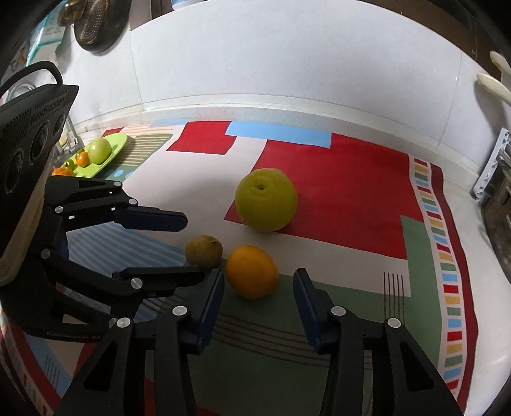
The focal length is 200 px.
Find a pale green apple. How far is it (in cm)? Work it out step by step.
Position in the image: (267, 197)
Opposite edges: (247, 174), (285, 226)
Span in the image = √((285 - 247)² + (226 - 174)²) = 64 px
Real span ≈ 4.8 cm
Depth = focal length × real span / span in the image = 200 × 4.8 / 64 = 15.0 cm
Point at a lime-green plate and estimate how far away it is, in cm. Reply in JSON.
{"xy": [118, 139], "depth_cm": 30.4}
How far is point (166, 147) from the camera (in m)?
0.282
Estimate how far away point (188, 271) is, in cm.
11.7
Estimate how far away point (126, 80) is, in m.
0.284
